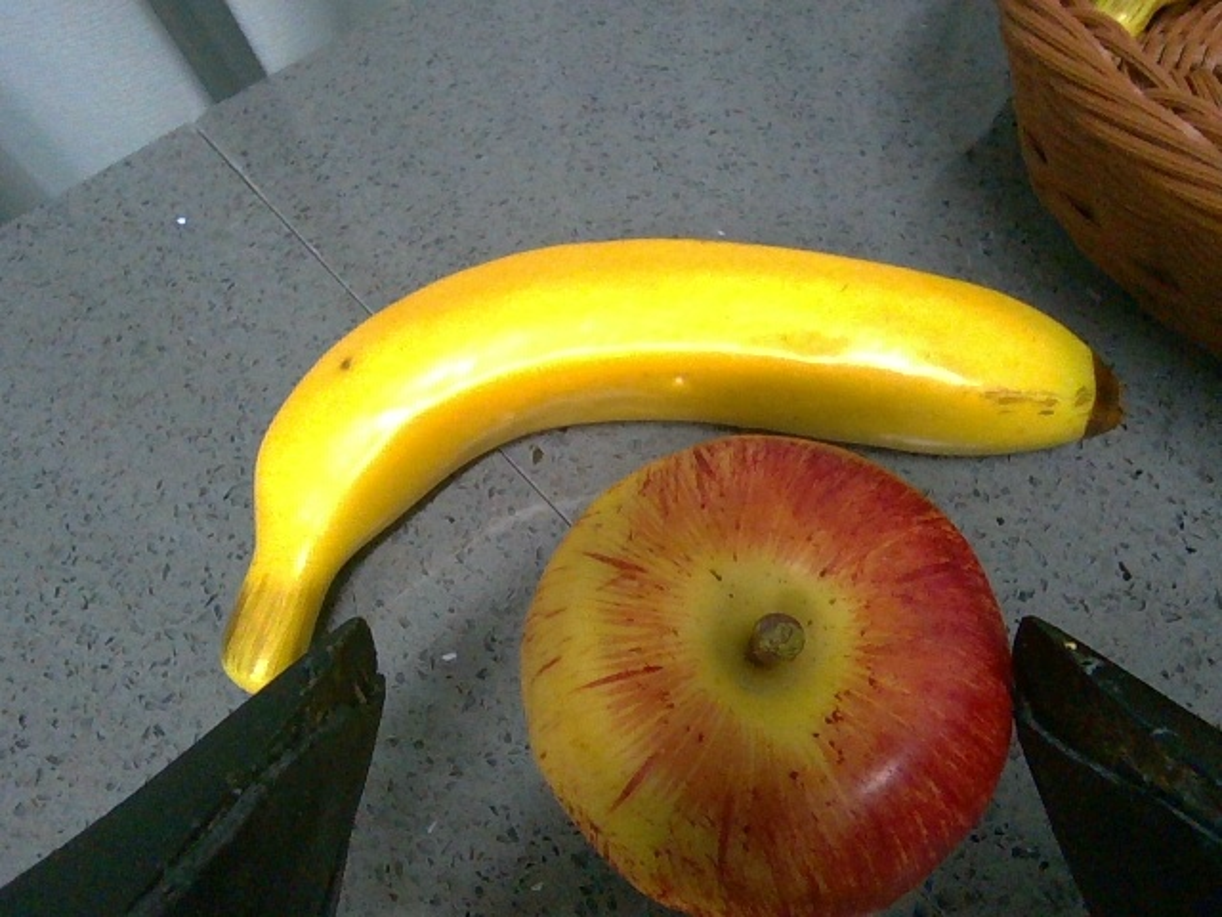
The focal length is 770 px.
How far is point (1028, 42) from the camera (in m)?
0.153
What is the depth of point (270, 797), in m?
0.071
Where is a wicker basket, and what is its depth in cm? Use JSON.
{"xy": [1117, 109], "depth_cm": 13.7}
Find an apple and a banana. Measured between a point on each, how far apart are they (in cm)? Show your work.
Apple: at (766, 648), depth ≈ 8.9 cm
Banana: at (812, 344), depth ≈ 15.4 cm
Offset across the image ≈ 5.1 cm
Depth offset = 15.4 − 8.9 = 6.5 cm
Total distance = √(offset across the image² + depth offset²) = √(5.1² + 6.5²) = 8.3 cm
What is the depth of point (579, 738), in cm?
9.0
